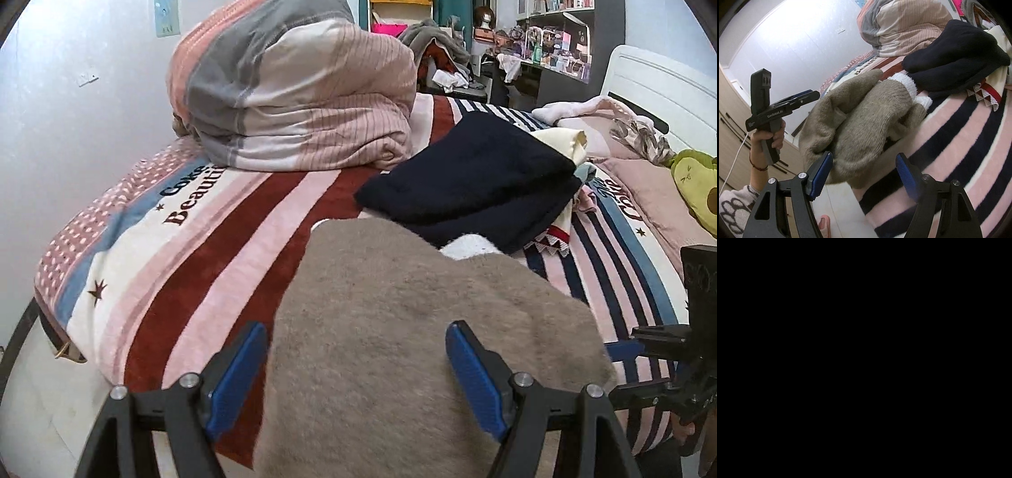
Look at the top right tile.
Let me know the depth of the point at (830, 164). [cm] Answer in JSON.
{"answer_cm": 10.4}
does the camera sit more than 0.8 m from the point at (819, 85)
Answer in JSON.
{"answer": true}
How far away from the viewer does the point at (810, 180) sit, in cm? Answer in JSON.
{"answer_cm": 6.9}
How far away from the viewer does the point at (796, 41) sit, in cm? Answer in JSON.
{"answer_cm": 132.0}
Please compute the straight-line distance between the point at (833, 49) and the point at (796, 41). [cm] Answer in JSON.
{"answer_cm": 72.2}
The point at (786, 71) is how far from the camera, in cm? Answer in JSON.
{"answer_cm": 150.8}
